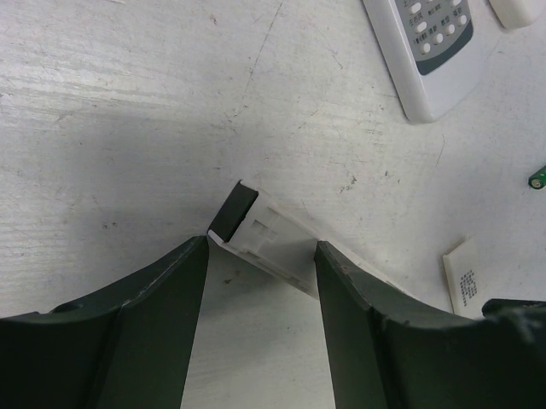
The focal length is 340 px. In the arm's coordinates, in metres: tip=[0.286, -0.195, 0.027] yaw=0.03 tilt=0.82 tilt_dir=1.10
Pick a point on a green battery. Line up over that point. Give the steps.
Green battery: at (537, 181)
Going straight down, the gripper lands at: (259, 246)
Gap right in the picture ≈ 0.232 m
Gap up in the picture ≈ 0.019 m
Picture right, in the arm's axes = (cos(yaw), sin(yaw)) = (cos(0.03), sin(0.03)) = (1.000, 0.030)
Picture up, in the arm's axes = (-sin(yaw), cos(yaw)) = (-0.030, 1.000)
Move = gap right × picture right + gap up × picture up = 0.232 × (1.000, 0.030) + 0.019 × (-0.030, 1.000) = (0.231, 0.026) m
Target = tip + move = (0.286, -0.195) + (0.231, 0.026) = (0.517, -0.169) m
Length of the move = √(0.231² + 0.026²) = 0.232 m
Lined up already (within 0.02 m)? 0.232 ≥ 0.02, so no
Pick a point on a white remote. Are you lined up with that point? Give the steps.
White remote: at (431, 50)
Going straight down, the gripper lands at: (259, 246)
Gap right in the picture ≈ 0.091 m
Gap up in the picture ≈ 0.091 m
Picture right, in the arm's axes = (cos(yaw), sin(yaw)) = (cos(0.03), sin(0.03)) = (1.000, 0.030)
Picture up, in the arm's axes = (-sin(yaw), cos(yaw)) = (-0.030, 1.000)
Move = gap right × picture right + gap up × picture up = 0.091 × (1.000, 0.030) + 0.091 × (-0.030, 1.000) = (0.088, 0.094) m
Target = tip + move = (0.286, -0.195) + (0.088, 0.094) = (0.374, -0.101) m
Length of the move = √(0.088² + 0.094²) = 0.129 m
Lined up (within 0.02 m)? 0.129 ≥ 0.02, so no
